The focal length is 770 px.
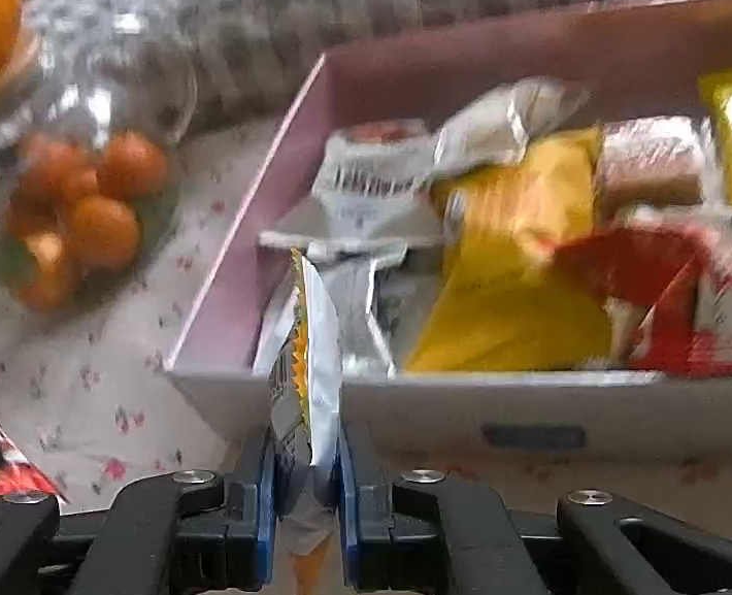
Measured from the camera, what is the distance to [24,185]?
36.1 cm

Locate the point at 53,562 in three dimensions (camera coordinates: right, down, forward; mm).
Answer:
(-37, 32, 83)

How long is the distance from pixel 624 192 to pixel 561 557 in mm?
202

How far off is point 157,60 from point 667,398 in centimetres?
36.2

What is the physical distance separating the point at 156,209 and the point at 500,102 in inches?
8.24

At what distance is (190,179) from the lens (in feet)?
1.393

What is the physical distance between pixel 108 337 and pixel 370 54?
189 millimetres

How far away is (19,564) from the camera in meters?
0.073

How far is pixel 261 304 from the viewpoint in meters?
0.308

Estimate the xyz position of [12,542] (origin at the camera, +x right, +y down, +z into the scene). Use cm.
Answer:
(-3.8, 2.8, 7.6)

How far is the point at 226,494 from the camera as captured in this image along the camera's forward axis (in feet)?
0.343

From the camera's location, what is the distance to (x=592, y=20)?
1.028 feet

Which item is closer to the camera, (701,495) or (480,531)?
(480,531)

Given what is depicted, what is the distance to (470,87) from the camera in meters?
0.355

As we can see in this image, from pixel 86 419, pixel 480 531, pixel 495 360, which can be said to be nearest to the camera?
pixel 480 531

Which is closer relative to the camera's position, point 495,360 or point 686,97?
point 495,360

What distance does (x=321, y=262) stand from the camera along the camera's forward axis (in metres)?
0.300

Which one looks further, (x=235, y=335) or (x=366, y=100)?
(x=366, y=100)

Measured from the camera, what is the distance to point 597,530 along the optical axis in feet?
0.271

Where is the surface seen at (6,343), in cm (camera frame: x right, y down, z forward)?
(-19.8, 2.7, 39.4)

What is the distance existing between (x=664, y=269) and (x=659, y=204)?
0.087 m

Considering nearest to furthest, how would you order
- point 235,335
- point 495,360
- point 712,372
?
point 712,372
point 495,360
point 235,335
